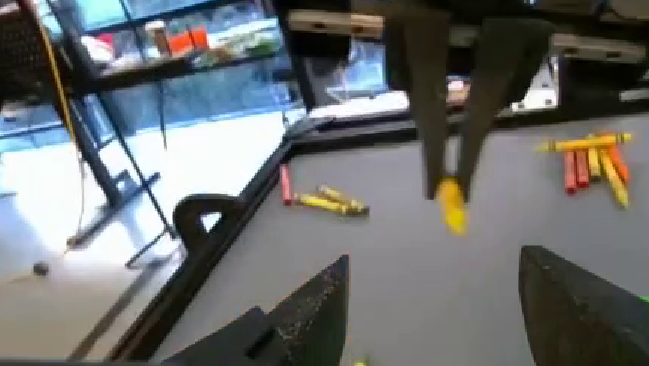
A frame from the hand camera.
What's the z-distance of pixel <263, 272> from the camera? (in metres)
0.42 m.

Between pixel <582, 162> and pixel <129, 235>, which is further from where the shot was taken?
Pixel <129, 235>.

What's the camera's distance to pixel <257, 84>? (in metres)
3.57 m.

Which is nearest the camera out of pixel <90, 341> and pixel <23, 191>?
Pixel <90, 341>.

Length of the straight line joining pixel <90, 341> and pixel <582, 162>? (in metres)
1.90 m.

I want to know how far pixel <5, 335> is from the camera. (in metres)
2.05 m.

